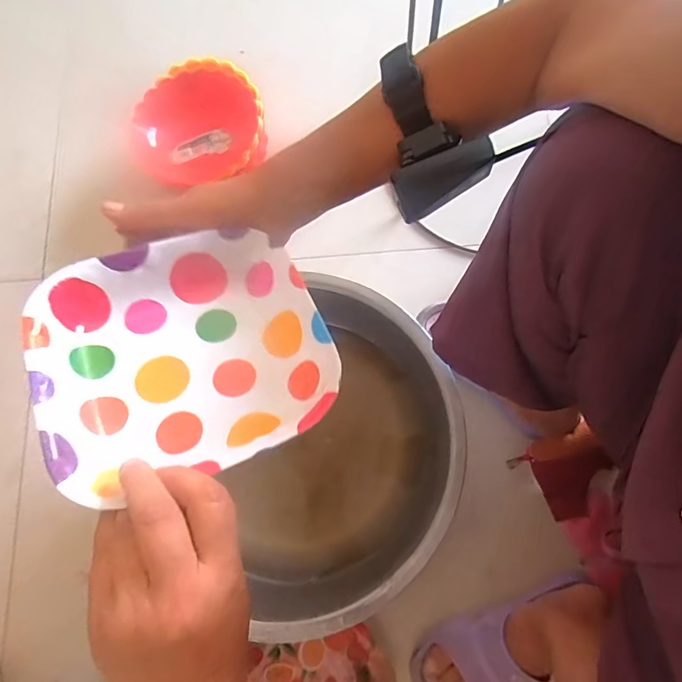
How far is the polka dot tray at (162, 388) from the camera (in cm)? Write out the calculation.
Edges: (32, 411), (316, 307)
Real size: about 20.1 cm
Apparent size = sqrt((316 - 32)^2 + (411 - 307)^2) = 302 px
Focal length: about 470 px
Distance from the camera = focal length * real size / apparent size = 470 * 20.1 / 302 = 31.3 cm
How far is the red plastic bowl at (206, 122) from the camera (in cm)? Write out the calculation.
Edges: (130, 122), (264, 122)
Real size: about 20.0 cm
Apparent size = 264 - 130 = 134 px
Distance from the camera = focal length * real size / apparent size = 470 * 20.0 / 134 = 70.1 cm
